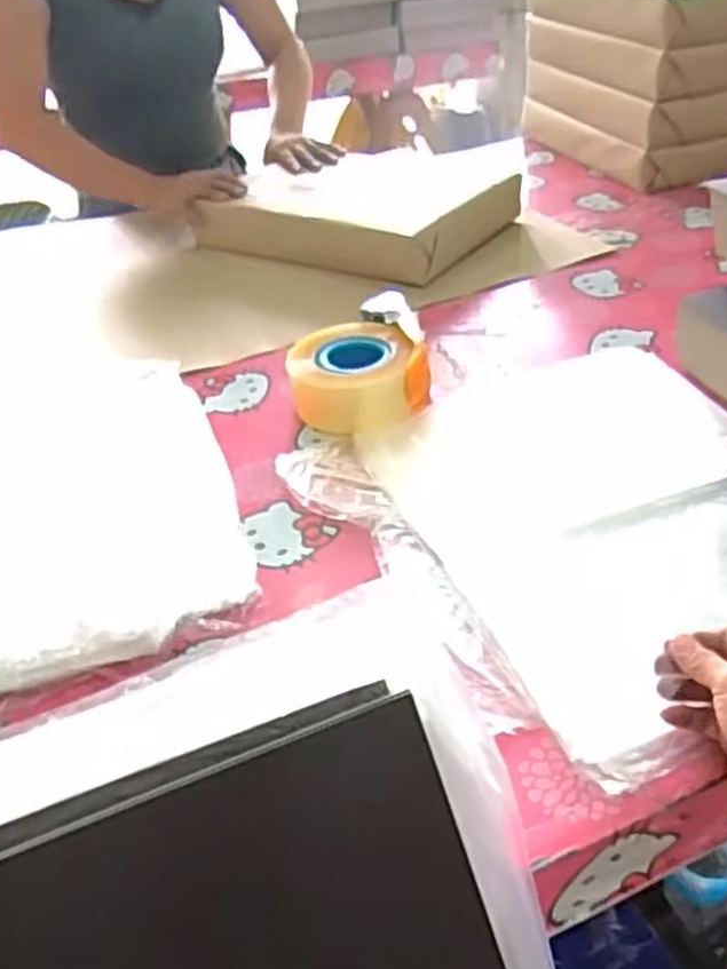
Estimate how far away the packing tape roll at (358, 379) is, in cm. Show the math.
Opposite edges: (288, 379), (430, 379)
Real size ≈ 13.8 cm
Size in the image = 430 - 288 = 142 px
Focal length ≈ 840 px
Distance from the camera = focal length · real size / size in the image = 840 · 13.8 / 142 = 81.6 cm
